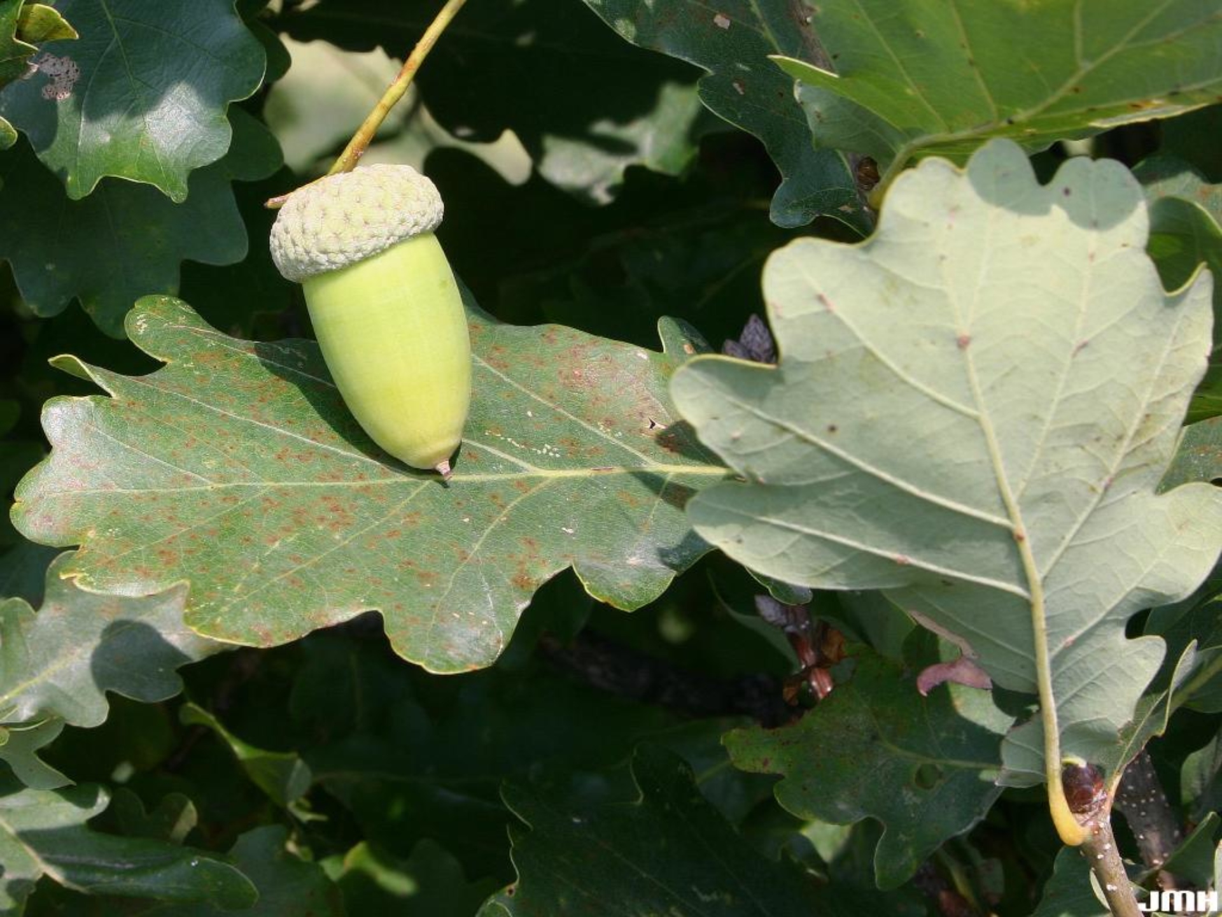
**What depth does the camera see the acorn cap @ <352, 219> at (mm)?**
206 millimetres

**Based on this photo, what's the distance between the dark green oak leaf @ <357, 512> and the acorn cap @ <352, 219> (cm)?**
3.0 centimetres

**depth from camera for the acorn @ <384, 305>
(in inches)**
8.2 inches

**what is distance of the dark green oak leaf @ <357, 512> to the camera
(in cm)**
21.1 centimetres

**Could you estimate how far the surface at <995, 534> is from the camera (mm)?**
186 millimetres

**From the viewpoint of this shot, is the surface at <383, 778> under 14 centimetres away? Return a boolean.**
false

